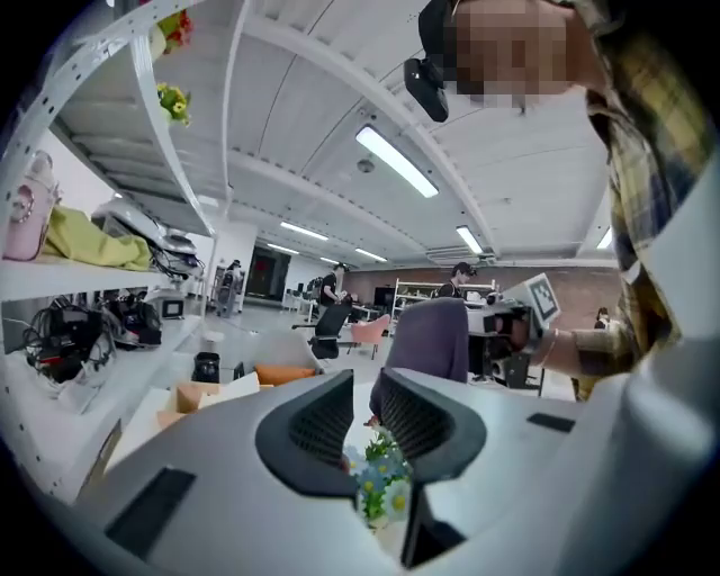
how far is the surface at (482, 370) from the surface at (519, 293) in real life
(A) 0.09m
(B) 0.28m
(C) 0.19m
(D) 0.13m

D

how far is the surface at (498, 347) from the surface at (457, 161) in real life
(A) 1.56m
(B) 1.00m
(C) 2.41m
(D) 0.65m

C

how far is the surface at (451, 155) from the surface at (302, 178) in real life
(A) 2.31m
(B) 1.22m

A

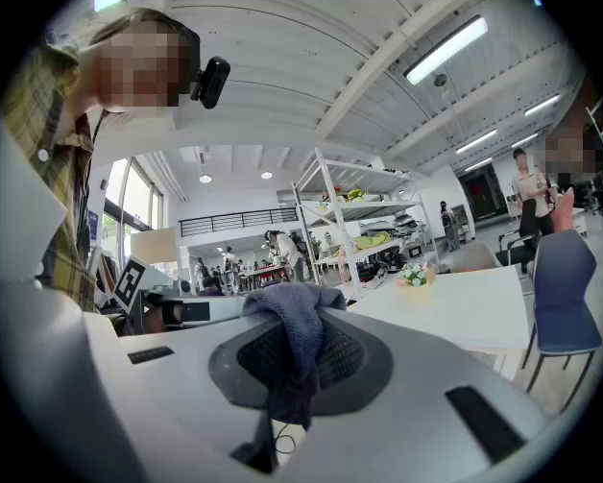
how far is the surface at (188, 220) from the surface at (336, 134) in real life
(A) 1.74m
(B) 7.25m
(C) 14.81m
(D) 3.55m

B

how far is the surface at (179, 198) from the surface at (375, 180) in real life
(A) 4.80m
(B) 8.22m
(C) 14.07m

B

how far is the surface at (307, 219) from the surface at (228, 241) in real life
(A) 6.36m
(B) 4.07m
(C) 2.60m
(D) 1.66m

A

